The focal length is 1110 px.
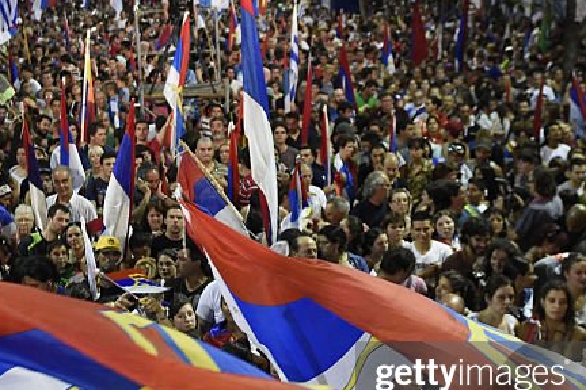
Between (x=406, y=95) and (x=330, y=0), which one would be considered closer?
(x=406, y=95)

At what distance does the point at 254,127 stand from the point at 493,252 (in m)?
2.08

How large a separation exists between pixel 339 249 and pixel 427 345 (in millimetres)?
3604

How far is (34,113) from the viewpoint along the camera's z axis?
16.5 meters

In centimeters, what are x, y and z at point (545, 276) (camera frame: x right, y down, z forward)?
(174, 57, 782)

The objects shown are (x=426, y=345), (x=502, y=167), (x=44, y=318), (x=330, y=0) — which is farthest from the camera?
(x=330, y=0)

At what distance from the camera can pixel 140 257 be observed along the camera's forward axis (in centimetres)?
934

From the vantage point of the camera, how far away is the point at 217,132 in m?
14.6

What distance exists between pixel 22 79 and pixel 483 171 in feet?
34.7

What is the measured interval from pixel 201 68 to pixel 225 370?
21.1 metres

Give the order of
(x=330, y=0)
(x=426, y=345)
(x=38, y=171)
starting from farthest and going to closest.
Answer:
(x=330, y=0)
(x=38, y=171)
(x=426, y=345)

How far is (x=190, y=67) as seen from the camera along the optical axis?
2408 cm

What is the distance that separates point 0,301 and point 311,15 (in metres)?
36.5

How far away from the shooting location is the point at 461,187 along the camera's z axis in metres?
10.7

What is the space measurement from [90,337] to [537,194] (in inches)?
282

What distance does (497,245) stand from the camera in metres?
8.47

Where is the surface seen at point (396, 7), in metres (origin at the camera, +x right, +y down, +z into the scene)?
(3.62, -6.60, 39.84)

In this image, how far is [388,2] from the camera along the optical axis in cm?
4215

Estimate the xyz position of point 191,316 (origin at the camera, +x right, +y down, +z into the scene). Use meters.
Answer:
(-0.65, 0.79, 7.15)

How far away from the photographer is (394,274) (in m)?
8.12

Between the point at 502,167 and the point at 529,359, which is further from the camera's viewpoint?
the point at 502,167

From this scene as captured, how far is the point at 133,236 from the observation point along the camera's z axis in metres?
9.63

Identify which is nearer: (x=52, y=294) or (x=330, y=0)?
(x=52, y=294)
